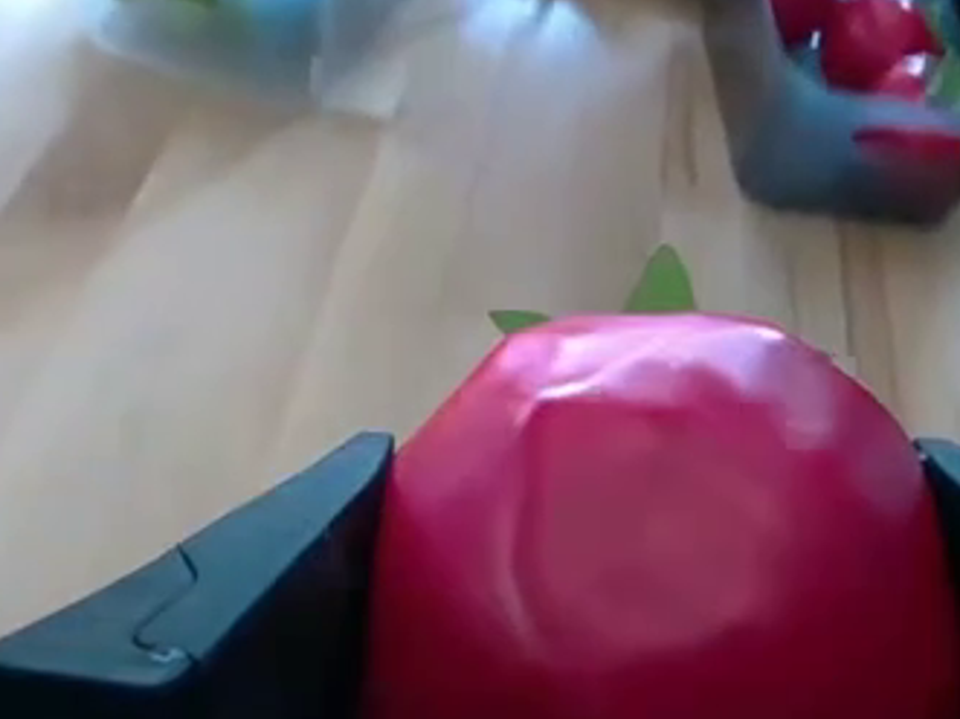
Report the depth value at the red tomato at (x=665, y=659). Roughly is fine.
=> 8 cm.
